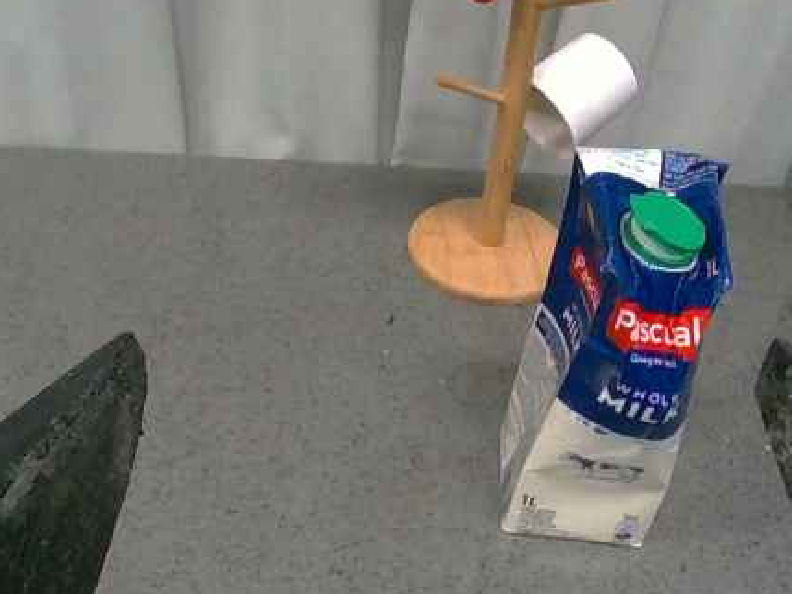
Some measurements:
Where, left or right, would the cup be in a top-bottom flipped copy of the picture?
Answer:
right
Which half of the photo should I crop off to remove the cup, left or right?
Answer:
right
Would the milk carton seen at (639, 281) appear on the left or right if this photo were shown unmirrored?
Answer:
right
